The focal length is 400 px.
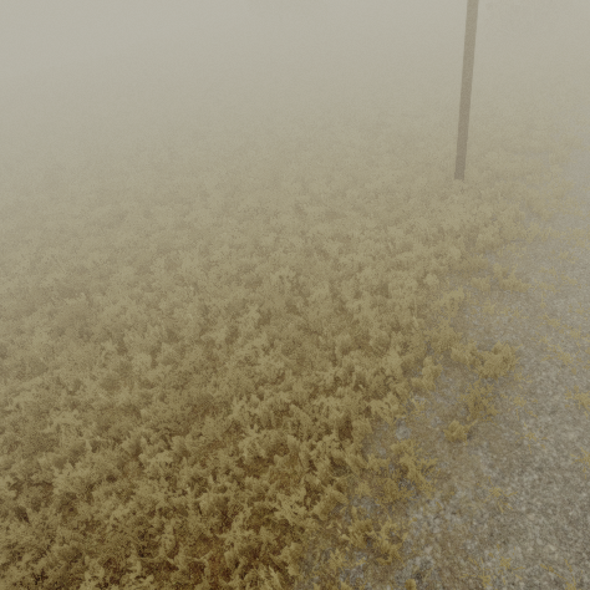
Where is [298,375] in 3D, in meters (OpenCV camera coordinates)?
(0.10, 1.51, 7.74)

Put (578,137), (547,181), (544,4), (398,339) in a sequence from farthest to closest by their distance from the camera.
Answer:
(544,4)
(578,137)
(547,181)
(398,339)

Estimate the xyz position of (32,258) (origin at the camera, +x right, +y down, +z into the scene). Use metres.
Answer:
(-7.32, -1.09, 11.99)

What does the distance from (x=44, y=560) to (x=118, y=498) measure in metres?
1.12

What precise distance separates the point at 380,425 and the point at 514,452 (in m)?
2.01

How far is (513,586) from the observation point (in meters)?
4.65

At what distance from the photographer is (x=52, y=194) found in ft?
51.9

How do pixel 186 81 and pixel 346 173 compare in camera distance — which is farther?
pixel 186 81

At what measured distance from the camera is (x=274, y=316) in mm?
8627

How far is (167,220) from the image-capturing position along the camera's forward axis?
40.0 feet

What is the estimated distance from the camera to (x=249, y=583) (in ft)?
16.9

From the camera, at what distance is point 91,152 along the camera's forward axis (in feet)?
59.7

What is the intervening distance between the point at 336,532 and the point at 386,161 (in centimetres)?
1131

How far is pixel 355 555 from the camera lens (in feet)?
17.2

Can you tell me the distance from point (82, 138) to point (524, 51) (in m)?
25.5

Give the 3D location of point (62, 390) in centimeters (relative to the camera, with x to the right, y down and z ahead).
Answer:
(-426, 174, 799)

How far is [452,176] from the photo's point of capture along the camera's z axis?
12.1 meters

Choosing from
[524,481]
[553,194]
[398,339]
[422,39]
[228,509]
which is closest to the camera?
[524,481]

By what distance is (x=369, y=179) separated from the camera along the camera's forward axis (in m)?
12.9

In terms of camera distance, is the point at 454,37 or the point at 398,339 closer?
the point at 398,339

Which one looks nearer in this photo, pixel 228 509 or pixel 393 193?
pixel 228 509

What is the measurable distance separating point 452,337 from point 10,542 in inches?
289
